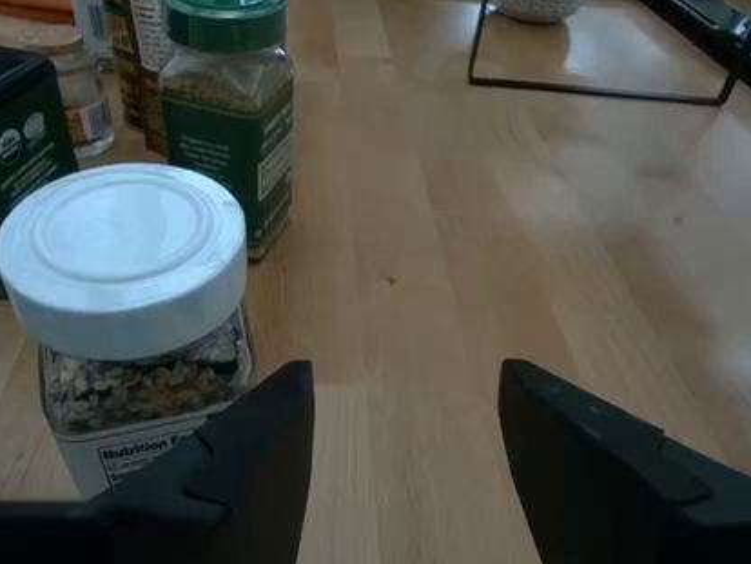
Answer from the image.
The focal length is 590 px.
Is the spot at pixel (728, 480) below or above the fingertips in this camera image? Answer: below
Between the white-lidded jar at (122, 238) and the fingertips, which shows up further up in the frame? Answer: the white-lidded jar at (122, 238)
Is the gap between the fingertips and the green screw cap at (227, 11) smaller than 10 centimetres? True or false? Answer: false
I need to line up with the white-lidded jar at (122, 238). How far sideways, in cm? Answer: 5.3 centimetres to the left
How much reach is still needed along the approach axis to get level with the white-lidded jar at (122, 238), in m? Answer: 0.007 metres
